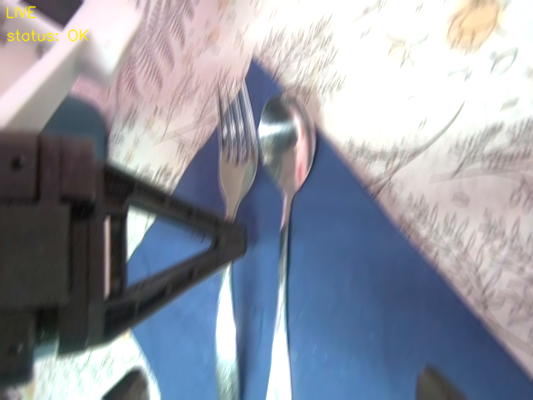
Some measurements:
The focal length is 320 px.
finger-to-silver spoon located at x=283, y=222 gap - 0.09 metres
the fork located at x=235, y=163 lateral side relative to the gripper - left
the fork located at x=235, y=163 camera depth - 0.20 metres
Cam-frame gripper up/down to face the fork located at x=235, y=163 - up
